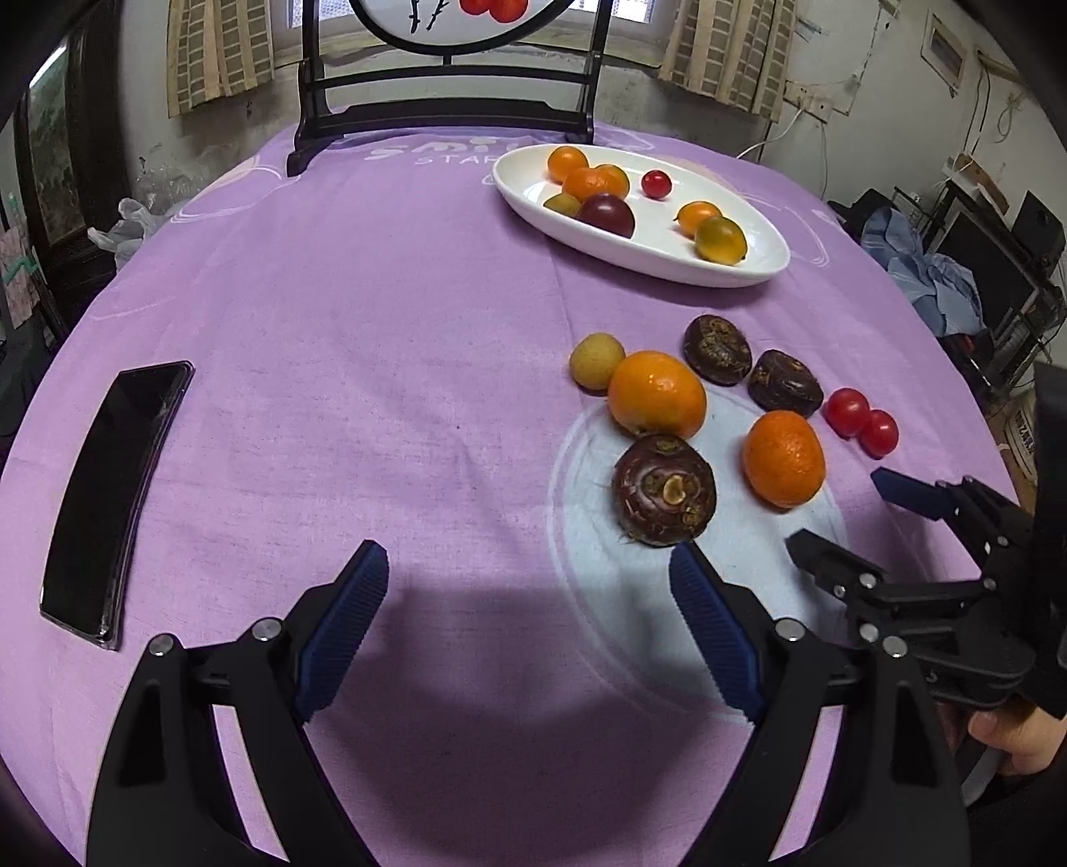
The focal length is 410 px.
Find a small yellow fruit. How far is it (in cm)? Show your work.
Position in the image: (594, 359)
Edge pixels: (580, 386), (609, 335)
Apparent size = sqrt((609 - 580)^2 + (386 - 335)^2) = 59 px
Real size: about 2.8 cm
Distance from the camera = focal length * real size / apparent size = 410 * 2.8 / 59 = 19.5 cm
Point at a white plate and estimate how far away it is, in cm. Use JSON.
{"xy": [657, 251], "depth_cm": 21.0}
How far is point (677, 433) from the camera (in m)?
0.16
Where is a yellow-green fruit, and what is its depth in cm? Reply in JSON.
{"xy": [720, 242], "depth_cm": 25.1}
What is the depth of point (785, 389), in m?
0.19
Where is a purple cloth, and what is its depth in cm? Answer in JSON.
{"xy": [379, 332], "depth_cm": 19.8}
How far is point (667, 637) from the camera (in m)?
0.13
